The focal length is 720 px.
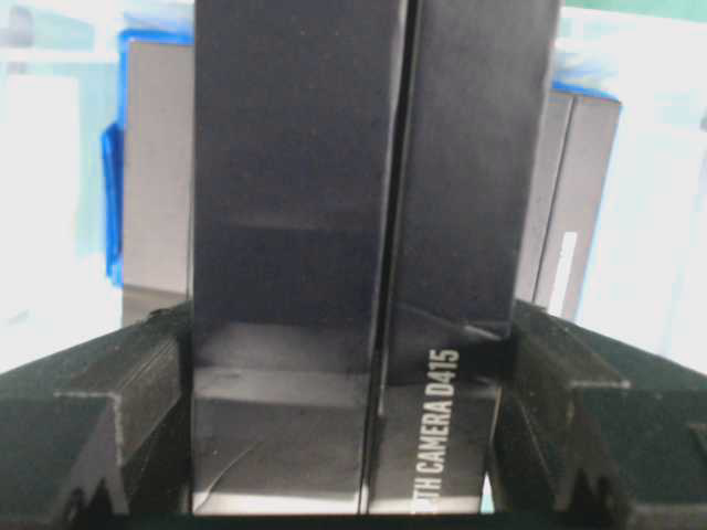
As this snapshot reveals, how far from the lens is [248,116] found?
10.6cm

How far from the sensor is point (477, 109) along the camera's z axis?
0.107 m

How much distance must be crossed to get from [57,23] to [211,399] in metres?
0.262

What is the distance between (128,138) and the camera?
1.043 feet

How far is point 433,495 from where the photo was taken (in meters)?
0.130

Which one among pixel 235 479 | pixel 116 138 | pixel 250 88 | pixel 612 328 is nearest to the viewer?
pixel 250 88

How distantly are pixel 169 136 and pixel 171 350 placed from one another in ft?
0.722

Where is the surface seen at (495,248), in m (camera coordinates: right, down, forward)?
(0.023, -0.004, 0.114)

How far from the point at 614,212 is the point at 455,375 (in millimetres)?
322

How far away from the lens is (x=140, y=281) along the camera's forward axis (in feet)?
1.090

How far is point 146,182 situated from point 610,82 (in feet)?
0.794

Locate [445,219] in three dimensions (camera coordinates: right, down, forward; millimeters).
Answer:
(15, -9, 112)

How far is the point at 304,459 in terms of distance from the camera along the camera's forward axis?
0.414 feet

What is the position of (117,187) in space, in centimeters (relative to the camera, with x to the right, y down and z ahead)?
(-12.7, -4.8, 39.5)

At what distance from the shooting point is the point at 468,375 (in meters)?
0.122

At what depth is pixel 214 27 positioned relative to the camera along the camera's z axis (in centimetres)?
10.3

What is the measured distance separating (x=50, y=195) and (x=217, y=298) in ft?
0.843

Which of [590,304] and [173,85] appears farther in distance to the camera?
[590,304]

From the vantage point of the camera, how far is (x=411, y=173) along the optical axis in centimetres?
11.0

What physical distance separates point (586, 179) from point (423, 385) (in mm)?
218

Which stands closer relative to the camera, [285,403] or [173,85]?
[285,403]

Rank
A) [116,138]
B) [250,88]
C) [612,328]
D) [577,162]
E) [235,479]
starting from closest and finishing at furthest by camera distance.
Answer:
[250,88]
[235,479]
[577,162]
[116,138]
[612,328]
